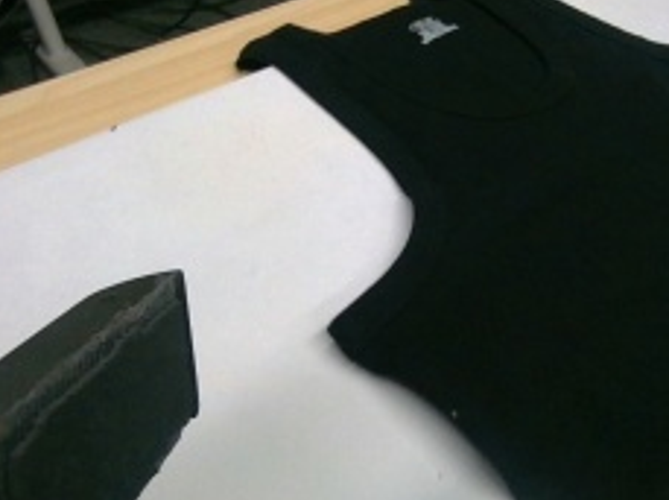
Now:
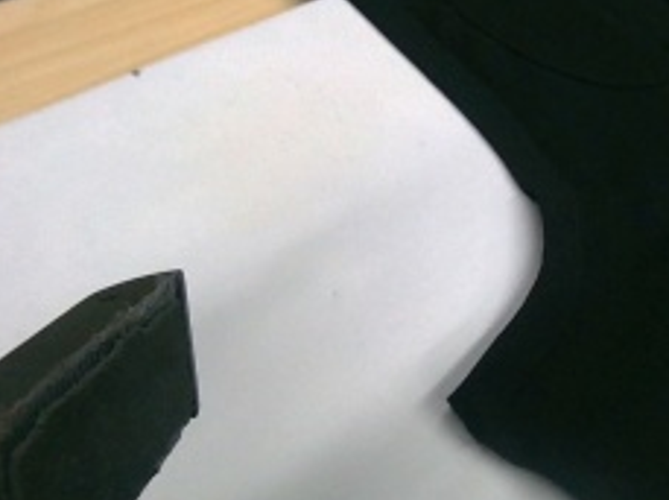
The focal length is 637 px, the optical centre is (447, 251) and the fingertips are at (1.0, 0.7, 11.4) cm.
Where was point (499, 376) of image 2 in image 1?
[370, 315]
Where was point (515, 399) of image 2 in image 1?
[382, 330]
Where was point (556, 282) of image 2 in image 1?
[420, 251]
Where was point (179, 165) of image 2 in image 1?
[142, 188]
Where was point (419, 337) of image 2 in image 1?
[314, 294]
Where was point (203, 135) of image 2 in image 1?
[162, 168]
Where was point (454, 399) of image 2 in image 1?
[332, 330]
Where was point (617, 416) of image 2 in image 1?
[460, 339]
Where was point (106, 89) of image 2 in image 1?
[90, 140]
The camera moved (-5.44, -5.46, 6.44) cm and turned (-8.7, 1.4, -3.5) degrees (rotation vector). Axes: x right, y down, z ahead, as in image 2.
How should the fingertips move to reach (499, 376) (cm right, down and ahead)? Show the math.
Match in image 1: (370, 315)
Lens distortion: small
With the camera's turn undone = (370, 315) rotated by (8.7, -1.4, 3.5) degrees = (354, 213)
Disparity in y = 213 − 376 = -163 px
Pixels from centre = 213 − 251 = -38 px
Depth = (focal length × move down − pixels from centre × move ahead) ÷ disparity = (637 × (-5.46) − (-38) × 6.44) ÷ (-163) = (-3478.02 − (-244.72)) ÷ (-163) = -3233.3 ÷ (-163) = 19.8 cm
Right of the camera = (x − centre x) × depth ÷ focal length = (499 − 447) × 19.8 ÷ 637 = 1.6 cm
Down from the camera = (y − centre y) × depth ÷ focal length = (376 − 251) × 19.8 ÷ 637 = 3.9 cm
From the fingertips = (right, down, depth) − fingertips = (1.6, 3.9, 19.8) − (1.0, 0.7, 11.4) = (0.6, 3.2, 8.4) cm
Between the fingers? no
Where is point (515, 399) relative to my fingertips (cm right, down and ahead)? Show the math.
Match in image 1: (382, 330)
Lens distortion: small
With the camera's turn undone = (382, 330) rotated by (8.7, -1.4, 3.5) degrees = (365, 228)
Disparity in y = 228 − 399 = -171 px
Pixels from centre = 228 − 251 = -23 px
Depth = (focal length × move down − pixels from centre × move ahead) ÷ disparity = (637 × (-5.46) − (-23) × 6.44) ÷ (-171) = (-3478.02 − (-148.12)) ÷ (-171) = -3329.9 ÷ (-171) = 19.5 cm
Right of the camera = (x − centre x) × depth ÷ focal length = (515 − 447) × 19.5 ÷ 637 = 2.1 cm
Down from the camera = (y − centre y) × depth ÷ focal length = (399 − 251) × 19.5 ÷ 637 = 4.5 cm
From the fingertips = (right, down, depth) − fingertips = (2.1, 4.5, 19.5) − (1.0, 0.7, 11.4) = (1.1, 3.8, 8.1) cm
Between the fingers? no
